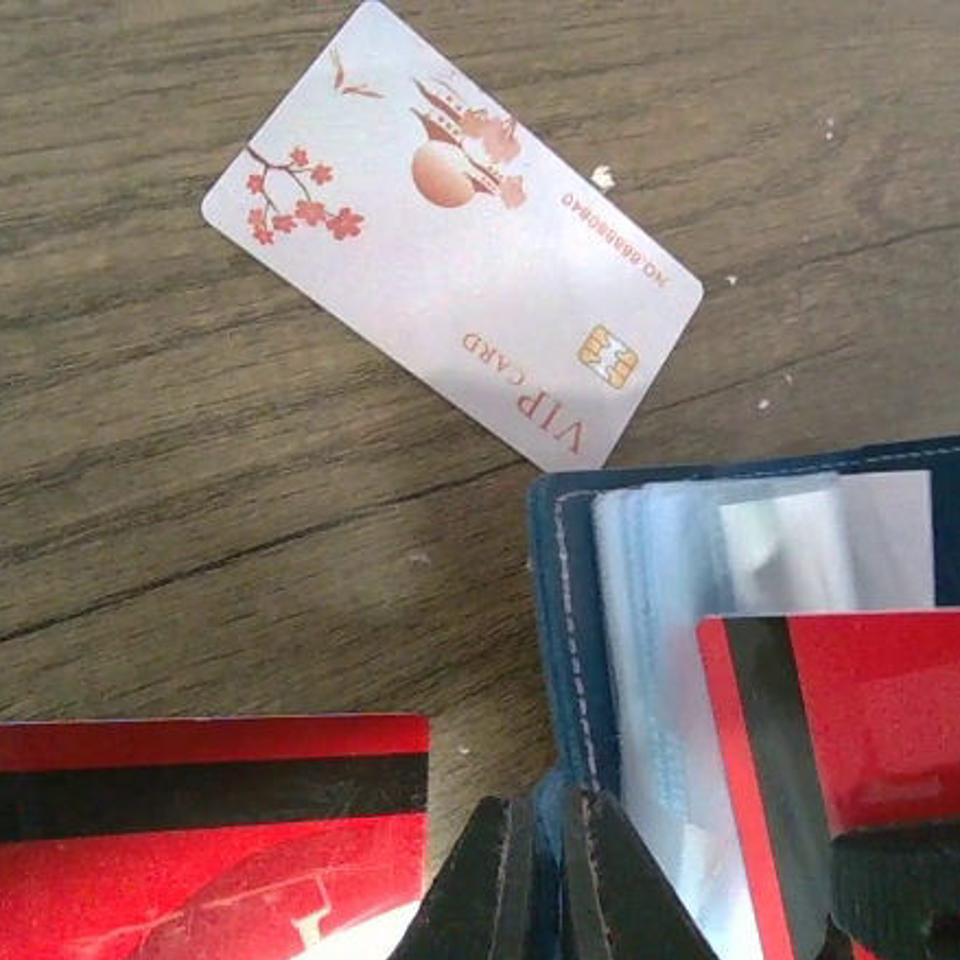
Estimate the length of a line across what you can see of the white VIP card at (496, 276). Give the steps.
True size ≈ 8.6 cm
Edge pixels: (282, 103), (644, 396)
Size in the image = √((644 − 282)² + (396 − 103)²) = 466 px
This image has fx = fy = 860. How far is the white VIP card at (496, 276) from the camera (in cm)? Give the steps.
Distance from the camera = focal length × true size ÷ size in the image = 860 × 8.6 ÷ 466 = 15.9 cm
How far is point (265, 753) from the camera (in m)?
0.145
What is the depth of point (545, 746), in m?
0.165
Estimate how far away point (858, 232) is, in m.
0.198
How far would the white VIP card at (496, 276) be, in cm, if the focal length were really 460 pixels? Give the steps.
Distance from the camera = focal length × true size ÷ size in the image = 460 × 8.6 ÷ 466 = 8.5 cm
